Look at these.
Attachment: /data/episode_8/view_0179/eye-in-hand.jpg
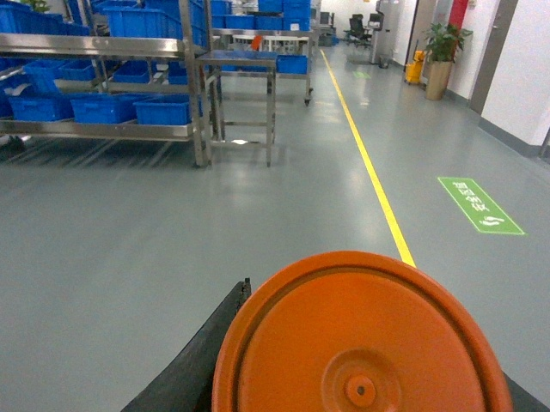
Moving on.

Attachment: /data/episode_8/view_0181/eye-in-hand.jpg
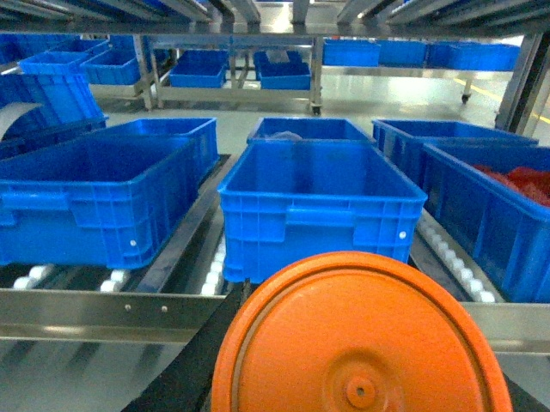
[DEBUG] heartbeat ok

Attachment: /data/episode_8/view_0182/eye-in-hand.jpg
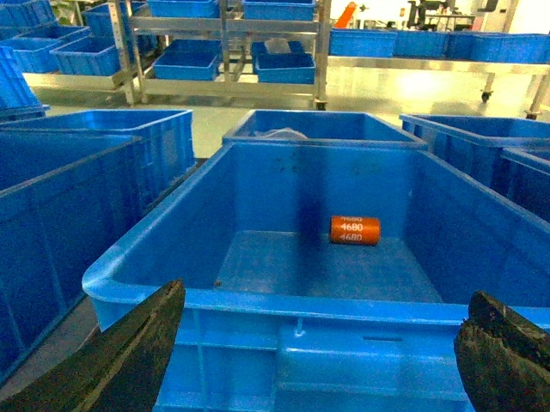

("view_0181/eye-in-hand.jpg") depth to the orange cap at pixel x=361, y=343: 6.7 cm
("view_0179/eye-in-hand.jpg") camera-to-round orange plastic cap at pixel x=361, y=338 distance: 6.6 cm
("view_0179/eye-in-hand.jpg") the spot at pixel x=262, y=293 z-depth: 8.6 cm
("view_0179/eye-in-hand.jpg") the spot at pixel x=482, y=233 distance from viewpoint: 197.5 cm
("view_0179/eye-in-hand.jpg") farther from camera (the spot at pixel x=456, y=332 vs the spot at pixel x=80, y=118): the spot at pixel x=80, y=118
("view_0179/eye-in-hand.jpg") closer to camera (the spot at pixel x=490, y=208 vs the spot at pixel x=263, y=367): the spot at pixel x=263, y=367
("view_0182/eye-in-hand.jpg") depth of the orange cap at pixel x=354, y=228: 56.1 cm
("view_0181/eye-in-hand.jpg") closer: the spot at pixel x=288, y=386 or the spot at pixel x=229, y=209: the spot at pixel x=288, y=386
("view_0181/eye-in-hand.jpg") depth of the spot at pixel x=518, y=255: 54.9 cm
